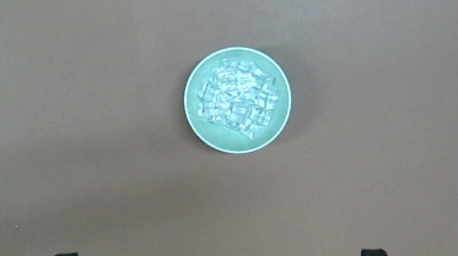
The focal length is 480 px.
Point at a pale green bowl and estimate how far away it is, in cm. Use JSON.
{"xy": [230, 141], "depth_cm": 62.2}
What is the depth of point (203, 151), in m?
0.650
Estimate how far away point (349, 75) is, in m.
0.651
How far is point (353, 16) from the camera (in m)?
0.645
